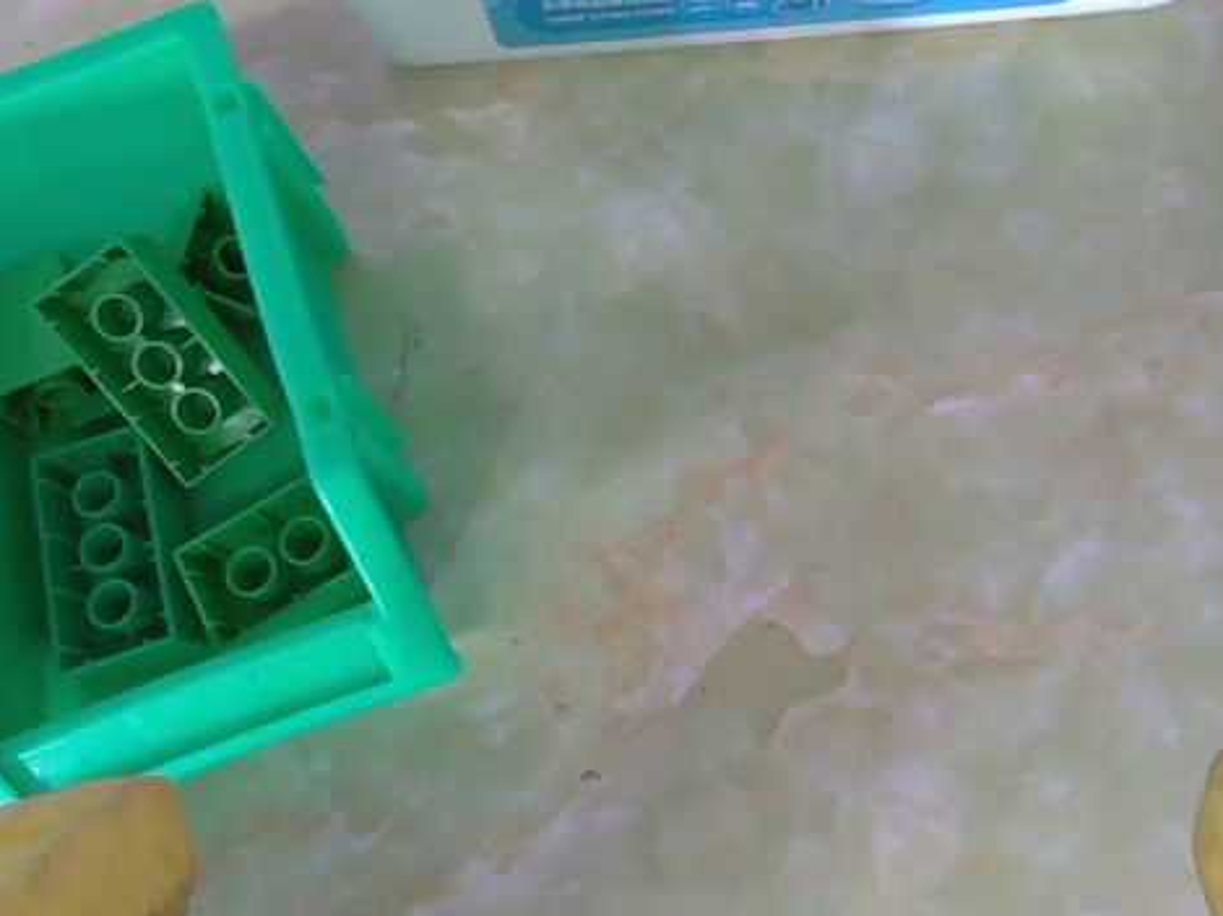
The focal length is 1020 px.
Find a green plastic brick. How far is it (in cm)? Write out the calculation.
Location: (134, 323)
Edge pixels: (85, 261), (238, 452)
Size in pixels = sqrt((238 - 85)^2 + (452 - 261)^2) = 245 px
Actual size: about 6.5 cm
Depth = focal length * actual size / size in pixels = 1020 * 6.5 / 245 = 27.1 cm
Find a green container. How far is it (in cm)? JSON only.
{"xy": [100, 144], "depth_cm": 27.5}
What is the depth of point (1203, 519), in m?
0.279
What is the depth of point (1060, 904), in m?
0.251
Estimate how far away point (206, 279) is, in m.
0.299
